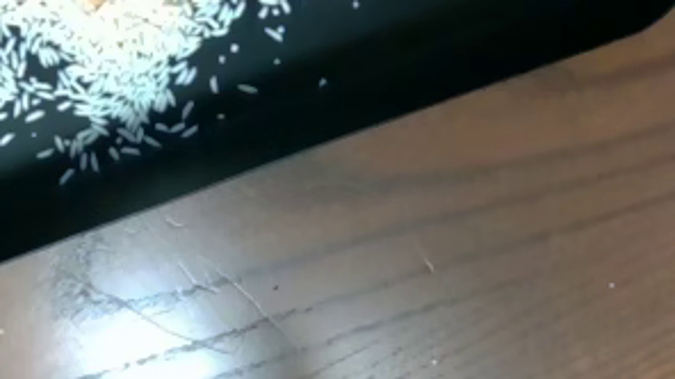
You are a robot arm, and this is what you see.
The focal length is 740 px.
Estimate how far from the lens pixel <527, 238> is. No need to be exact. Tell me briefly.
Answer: 0.30m or so.
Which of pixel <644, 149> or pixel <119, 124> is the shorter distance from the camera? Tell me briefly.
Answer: Pixel <119, 124> is in front.
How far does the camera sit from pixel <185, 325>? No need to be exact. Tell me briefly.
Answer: It's about 0.28m away.
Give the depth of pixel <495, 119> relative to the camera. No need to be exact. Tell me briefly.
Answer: It's roughly 0.28m from the lens.
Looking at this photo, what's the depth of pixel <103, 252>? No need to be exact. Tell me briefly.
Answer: Approximately 0.27m.
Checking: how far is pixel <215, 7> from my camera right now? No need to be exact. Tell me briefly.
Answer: Around 0.25m.
